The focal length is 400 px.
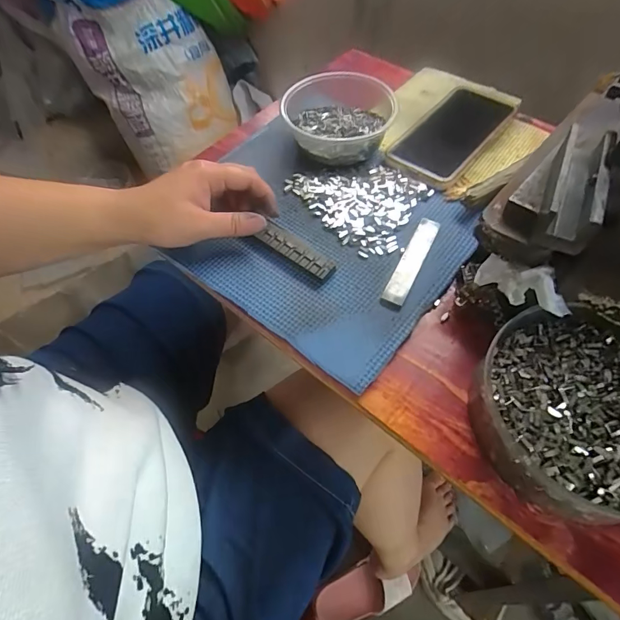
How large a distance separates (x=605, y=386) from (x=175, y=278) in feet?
1.693

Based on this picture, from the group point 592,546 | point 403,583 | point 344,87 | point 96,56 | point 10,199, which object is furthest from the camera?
point 96,56

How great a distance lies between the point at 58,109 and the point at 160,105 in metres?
0.342

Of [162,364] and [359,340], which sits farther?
[162,364]

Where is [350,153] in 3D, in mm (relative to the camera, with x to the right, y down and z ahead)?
(39, -153, 398)

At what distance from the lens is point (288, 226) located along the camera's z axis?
0.384m

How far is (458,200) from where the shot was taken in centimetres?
38.5

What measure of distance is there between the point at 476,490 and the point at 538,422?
6.0cm

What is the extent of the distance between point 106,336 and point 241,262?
0.818 ft

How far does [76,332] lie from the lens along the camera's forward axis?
504 mm

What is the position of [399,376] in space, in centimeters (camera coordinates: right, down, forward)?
(6.8, 5.1, 30.5)

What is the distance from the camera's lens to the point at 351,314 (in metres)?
0.324

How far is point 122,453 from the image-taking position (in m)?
0.286

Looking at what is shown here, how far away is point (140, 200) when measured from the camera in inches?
12.56

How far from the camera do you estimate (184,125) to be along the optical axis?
96.8 centimetres

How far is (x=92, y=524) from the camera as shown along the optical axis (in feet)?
0.773

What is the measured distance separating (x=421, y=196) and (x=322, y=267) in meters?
0.133

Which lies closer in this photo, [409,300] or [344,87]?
[409,300]

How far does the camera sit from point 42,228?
1.075ft

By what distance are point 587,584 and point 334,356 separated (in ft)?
0.672

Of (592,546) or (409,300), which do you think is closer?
(592,546)

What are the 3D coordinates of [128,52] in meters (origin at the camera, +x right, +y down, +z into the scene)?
(-0.404, -0.575, 0.917)

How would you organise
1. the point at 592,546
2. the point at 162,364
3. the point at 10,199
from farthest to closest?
the point at 162,364 → the point at 10,199 → the point at 592,546
